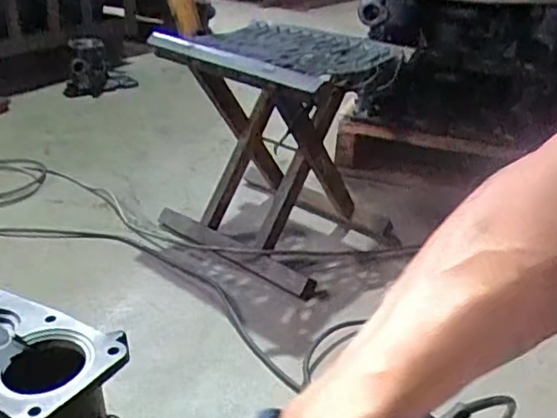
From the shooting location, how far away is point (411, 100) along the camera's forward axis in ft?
3.669

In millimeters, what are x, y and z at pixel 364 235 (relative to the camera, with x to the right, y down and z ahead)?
(141, 43, 965)

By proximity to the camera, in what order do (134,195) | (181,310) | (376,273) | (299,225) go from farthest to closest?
(134,195)
(299,225)
(376,273)
(181,310)

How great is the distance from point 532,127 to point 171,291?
0.706 m

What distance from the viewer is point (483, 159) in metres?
1.083

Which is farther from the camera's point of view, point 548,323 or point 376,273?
point 376,273

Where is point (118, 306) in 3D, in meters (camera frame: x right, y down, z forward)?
(-0.215, 0.132, 0.788)

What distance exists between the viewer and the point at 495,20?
1147mm

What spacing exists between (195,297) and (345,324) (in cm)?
20.9

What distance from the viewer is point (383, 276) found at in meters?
0.870

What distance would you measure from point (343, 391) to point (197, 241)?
2.204ft

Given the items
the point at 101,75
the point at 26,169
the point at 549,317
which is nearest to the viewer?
the point at 549,317

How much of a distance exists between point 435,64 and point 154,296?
0.677 m

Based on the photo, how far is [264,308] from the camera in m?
0.791

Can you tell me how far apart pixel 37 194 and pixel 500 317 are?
0.994 meters

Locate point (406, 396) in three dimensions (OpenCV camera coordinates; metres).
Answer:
(0.056, 0.082, 0.257)

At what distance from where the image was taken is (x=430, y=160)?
1111 millimetres

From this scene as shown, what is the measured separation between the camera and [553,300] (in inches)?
11.22

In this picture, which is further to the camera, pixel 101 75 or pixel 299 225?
pixel 101 75

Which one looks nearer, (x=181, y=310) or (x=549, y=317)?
(x=549, y=317)

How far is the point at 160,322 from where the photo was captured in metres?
0.761

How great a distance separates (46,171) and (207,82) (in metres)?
0.500

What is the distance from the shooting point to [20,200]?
1.071m
